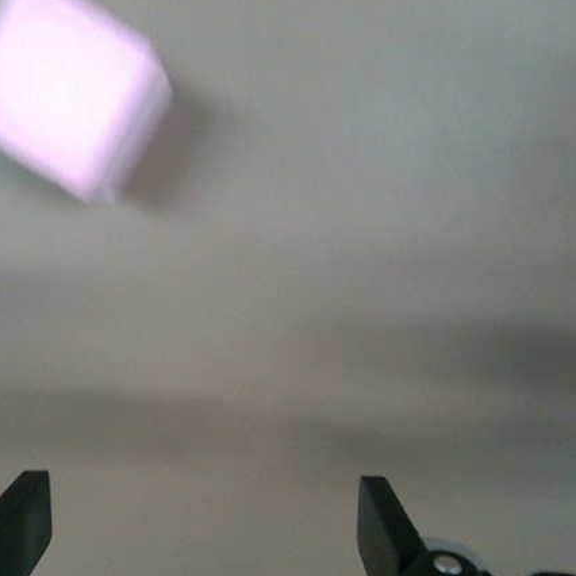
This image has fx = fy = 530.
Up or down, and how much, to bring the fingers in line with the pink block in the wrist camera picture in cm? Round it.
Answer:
up 14 centimeters
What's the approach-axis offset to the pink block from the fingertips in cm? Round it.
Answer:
around 5 centimeters
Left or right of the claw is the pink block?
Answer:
left
